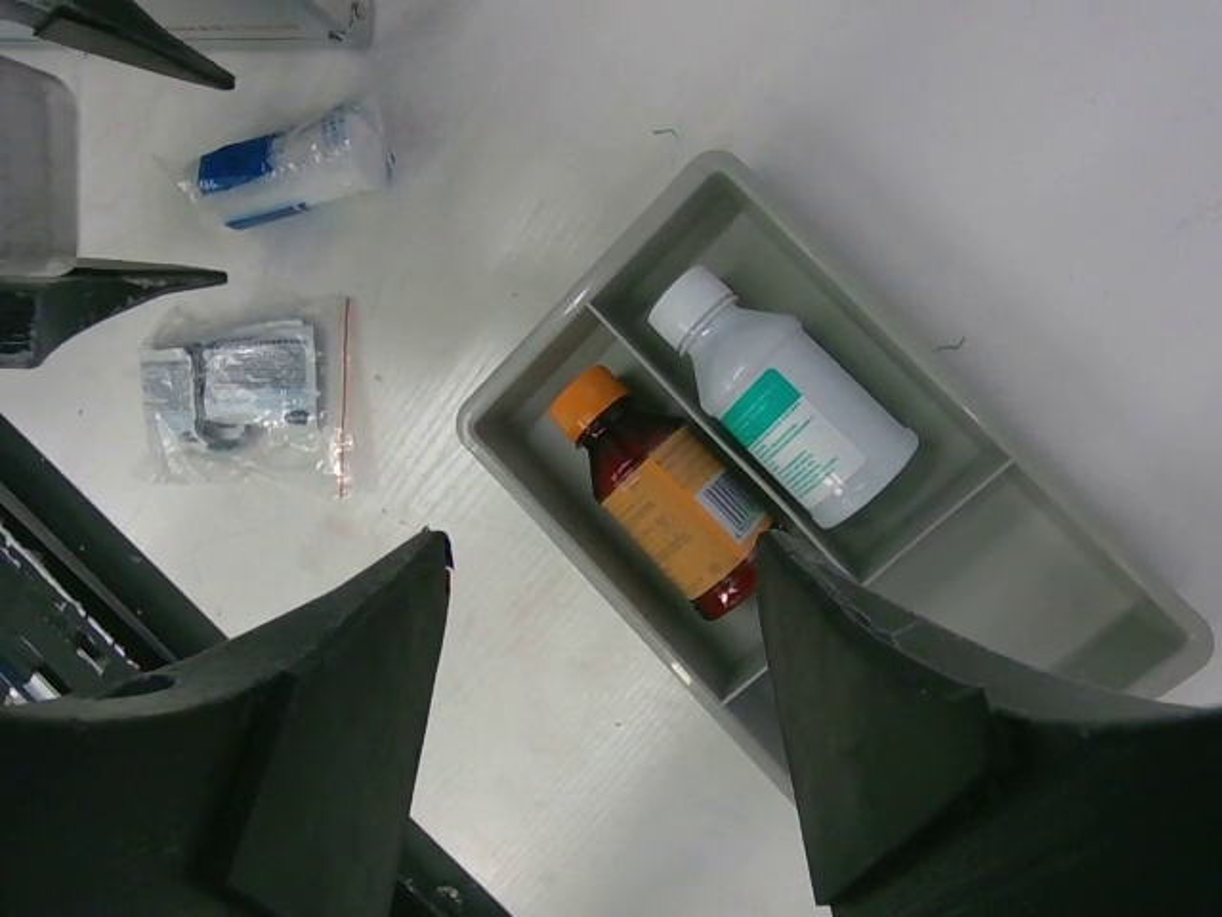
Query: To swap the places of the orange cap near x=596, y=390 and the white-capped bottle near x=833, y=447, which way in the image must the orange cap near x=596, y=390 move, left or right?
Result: Right.
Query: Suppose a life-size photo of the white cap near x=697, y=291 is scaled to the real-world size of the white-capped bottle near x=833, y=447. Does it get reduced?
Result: No.
